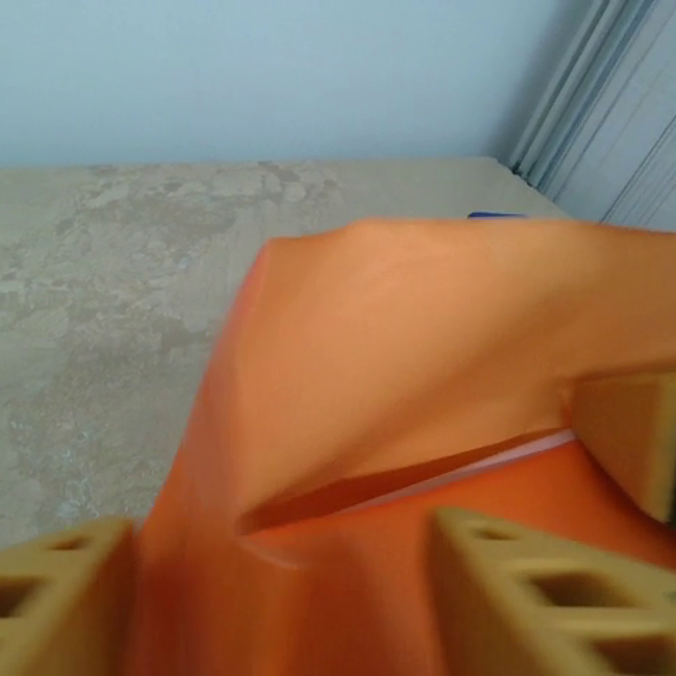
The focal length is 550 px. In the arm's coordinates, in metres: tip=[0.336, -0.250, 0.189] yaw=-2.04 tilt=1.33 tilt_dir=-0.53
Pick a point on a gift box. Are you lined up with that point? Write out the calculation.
Gift box: pixel (503, 459)
Spot straight below the gripper: below the image
Offset right in the image ≈ 0.066 m
Offset up in the image ≈ 0.039 m
Image right, in the arm's axes = (cos(yaw), sin(yaw)) = (cos(-2.04), sin(-2.04)) = (-0.452, -0.892)
Image up, in the arm's axes = (-sin(yaw), cos(yaw)) = (0.892, -0.452)
Move = offset right × image right + offset up × image up = 0.066 × (-0.452, -0.892) + 0.039 × (0.892, -0.452) = (0.005, -0.076) m
Target = tip + move = (0.336, -0.250) + (0.005, -0.076) = (0.341, -0.326) m
Distance to move = √(0.005² + (-0.076)²) = 0.076 m
Lined up (within 0.02 m)? 0.076 ≥ 0.02, so no
